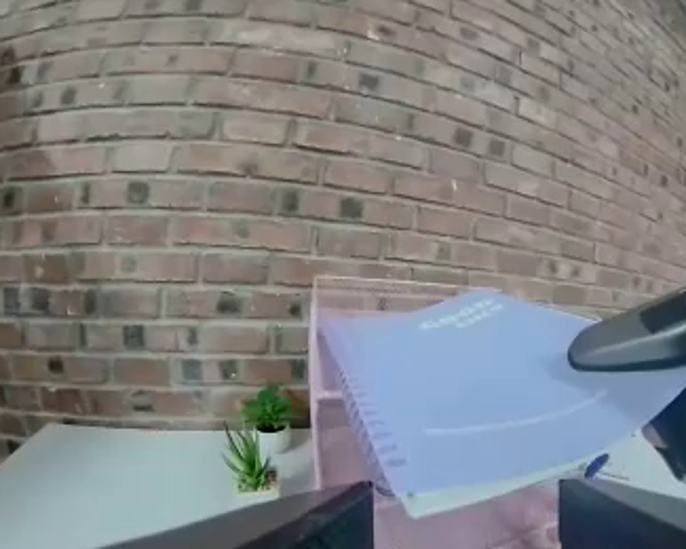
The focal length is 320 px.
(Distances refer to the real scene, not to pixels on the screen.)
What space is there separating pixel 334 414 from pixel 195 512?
1.136ft

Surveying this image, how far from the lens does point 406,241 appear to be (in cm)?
58.3

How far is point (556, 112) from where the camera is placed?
59.9 centimetres

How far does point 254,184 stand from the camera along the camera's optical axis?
55.4 cm

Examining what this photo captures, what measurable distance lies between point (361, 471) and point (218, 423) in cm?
47.7

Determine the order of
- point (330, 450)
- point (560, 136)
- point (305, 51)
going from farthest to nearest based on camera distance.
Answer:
1. point (560, 136)
2. point (305, 51)
3. point (330, 450)

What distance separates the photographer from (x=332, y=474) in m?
0.172

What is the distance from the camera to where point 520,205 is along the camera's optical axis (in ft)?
1.976

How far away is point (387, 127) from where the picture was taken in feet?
1.866

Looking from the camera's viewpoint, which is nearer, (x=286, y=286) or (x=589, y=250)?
(x=286, y=286)

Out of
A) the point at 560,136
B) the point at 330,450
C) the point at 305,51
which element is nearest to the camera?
the point at 330,450

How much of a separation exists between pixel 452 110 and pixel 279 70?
0.319m

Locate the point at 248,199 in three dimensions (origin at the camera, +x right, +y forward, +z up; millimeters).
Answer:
(-157, 554, 123)

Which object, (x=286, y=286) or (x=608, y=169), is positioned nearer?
(x=286, y=286)

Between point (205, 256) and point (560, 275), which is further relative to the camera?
point (560, 275)

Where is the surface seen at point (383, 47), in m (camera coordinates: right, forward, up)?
(0.046, 0.558, 0.426)

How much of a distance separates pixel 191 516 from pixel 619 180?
1.116 metres

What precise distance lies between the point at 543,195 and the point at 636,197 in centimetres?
36.5

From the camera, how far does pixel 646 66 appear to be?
62.5 cm

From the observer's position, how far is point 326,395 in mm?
167

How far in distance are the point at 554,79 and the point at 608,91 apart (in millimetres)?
208

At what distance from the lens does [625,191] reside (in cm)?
63.5

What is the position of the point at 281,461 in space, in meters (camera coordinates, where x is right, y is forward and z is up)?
(-0.111, 0.463, -0.280)
